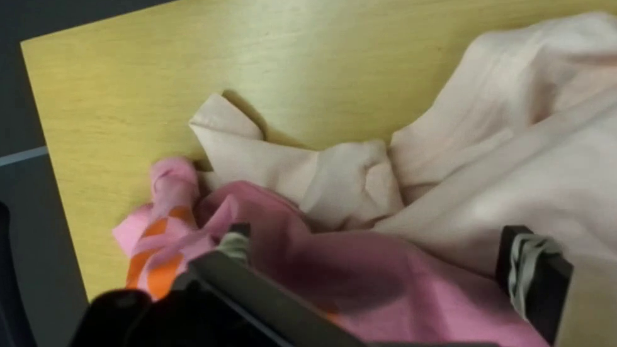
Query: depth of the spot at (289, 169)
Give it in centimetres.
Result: ~24.9 cm
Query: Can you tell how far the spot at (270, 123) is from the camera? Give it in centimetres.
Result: ~26.5 cm
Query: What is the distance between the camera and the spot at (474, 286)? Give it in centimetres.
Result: ~16.2 cm
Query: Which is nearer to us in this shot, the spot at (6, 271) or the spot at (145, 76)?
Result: The spot at (145, 76)
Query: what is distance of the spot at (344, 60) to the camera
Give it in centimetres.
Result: ~23.5 cm
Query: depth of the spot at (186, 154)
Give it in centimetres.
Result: ~30.2 cm
